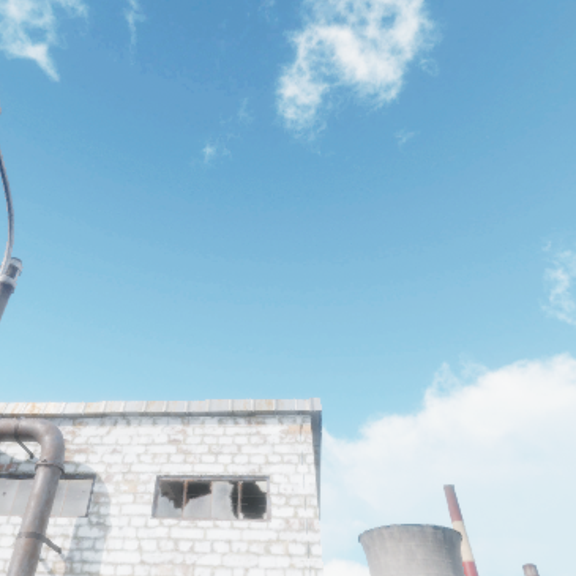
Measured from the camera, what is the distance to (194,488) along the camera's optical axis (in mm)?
19127

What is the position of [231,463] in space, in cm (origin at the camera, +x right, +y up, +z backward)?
(-157, -445, -1323)

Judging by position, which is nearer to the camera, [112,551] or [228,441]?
[112,551]

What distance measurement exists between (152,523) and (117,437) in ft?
8.02

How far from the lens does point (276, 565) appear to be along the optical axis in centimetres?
1184

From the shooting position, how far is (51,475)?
11774 millimetres

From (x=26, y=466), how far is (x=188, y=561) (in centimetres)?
509

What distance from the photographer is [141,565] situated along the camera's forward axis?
38.5 feet

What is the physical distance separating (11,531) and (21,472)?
1417 millimetres

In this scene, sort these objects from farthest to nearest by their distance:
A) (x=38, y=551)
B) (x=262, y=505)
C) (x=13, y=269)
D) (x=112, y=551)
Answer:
(x=262, y=505)
(x=112, y=551)
(x=38, y=551)
(x=13, y=269)

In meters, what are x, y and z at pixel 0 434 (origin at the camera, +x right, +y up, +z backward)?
(-7.48, -3.84, -12.42)

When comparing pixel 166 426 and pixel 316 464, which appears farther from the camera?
pixel 316 464

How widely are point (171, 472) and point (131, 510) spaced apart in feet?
4.17

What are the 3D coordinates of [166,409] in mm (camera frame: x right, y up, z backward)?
(-3428, -3344, -13833)

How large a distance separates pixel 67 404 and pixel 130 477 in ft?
9.45

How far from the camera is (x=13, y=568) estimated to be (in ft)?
34.4

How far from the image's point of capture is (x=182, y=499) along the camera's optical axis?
1861 cm

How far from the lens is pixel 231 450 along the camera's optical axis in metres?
13.4

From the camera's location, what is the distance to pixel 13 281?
583 centimetres

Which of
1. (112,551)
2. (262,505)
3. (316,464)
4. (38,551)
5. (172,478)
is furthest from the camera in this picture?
(262,505)

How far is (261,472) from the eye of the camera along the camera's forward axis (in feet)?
43.0

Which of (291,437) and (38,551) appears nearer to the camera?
(38,551)

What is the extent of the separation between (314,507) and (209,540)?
258cm
